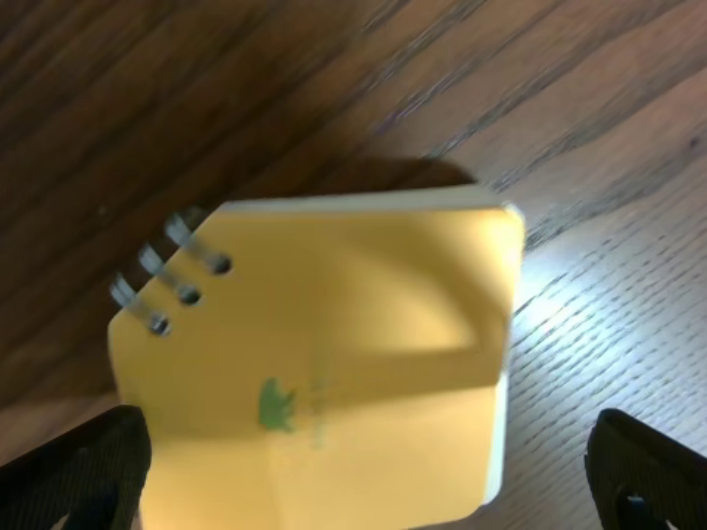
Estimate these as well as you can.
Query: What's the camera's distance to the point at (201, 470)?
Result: That's 10.1 cm.
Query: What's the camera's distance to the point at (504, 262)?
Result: That's 9.7 cm.
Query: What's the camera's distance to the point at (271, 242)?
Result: That's 8.8 cm.
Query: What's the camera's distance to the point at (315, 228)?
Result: That's 8.8 cm.
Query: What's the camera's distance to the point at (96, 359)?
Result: That's 10.7 cm.
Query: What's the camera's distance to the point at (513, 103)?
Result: That's 10.2 cm.
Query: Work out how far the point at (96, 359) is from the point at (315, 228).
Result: 6.0 cm or so.
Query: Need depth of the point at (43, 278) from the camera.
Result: Its depth is about 9.9 cm.
